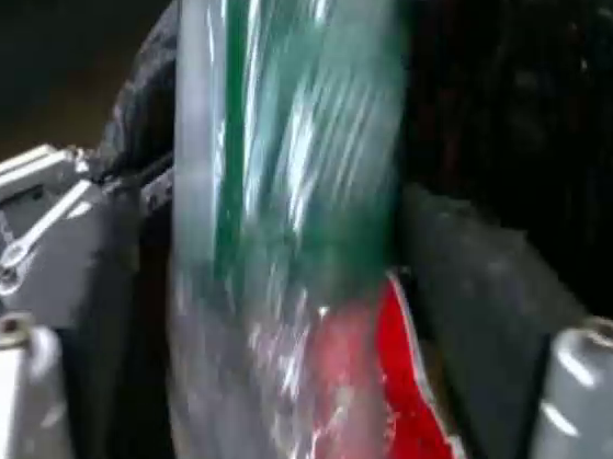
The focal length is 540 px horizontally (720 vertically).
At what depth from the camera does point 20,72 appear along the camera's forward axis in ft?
1.862

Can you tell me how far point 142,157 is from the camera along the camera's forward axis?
20.6 centimetres

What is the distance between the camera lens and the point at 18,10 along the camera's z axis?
21.19 inches

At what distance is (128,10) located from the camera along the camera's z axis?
2.087 ft

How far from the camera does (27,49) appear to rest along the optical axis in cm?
56.3

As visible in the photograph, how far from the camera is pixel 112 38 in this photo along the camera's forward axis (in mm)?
641

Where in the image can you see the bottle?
(292,99)
